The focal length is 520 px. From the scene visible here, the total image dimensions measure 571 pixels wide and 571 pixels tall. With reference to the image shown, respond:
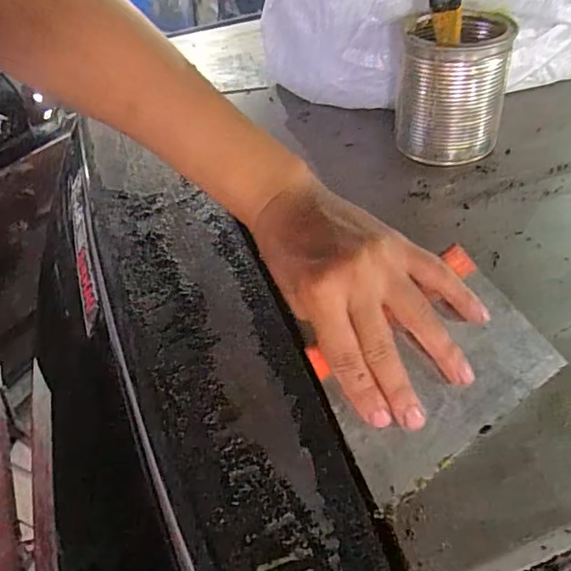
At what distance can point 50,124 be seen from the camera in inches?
76.31

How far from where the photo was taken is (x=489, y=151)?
19.49 inches

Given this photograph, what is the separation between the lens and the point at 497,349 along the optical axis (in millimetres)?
318

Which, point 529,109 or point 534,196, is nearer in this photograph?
point 534,196

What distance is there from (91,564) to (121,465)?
11.31 inches

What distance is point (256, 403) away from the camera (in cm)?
33.6

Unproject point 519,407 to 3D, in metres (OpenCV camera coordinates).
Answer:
(0.140, 0.073, 0.312)

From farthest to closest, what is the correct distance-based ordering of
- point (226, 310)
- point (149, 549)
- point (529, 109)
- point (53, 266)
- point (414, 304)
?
point (53, 266), point (149, 549), point (529, 109), point (226, 310), point (414, 304)

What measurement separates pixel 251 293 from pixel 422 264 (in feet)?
0.488

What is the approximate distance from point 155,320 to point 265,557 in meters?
0.187

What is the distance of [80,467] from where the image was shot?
1369 millimetres

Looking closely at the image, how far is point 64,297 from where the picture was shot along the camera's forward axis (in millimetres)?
1997

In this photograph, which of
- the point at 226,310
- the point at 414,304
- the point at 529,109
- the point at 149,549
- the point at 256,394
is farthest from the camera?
the point at 149,549

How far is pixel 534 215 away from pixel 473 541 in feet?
0.904

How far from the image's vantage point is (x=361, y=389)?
0.949 feet

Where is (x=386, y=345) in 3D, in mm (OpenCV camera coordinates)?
(56, 33, 289)

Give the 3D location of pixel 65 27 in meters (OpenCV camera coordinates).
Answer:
(-0.116, -0.137, 0.281)

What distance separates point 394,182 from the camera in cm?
48.3

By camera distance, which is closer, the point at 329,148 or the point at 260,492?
the point at 260,492

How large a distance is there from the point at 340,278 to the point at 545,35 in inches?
15.89

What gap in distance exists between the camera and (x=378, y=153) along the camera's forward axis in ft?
1.700

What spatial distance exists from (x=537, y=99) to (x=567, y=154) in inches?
4.68
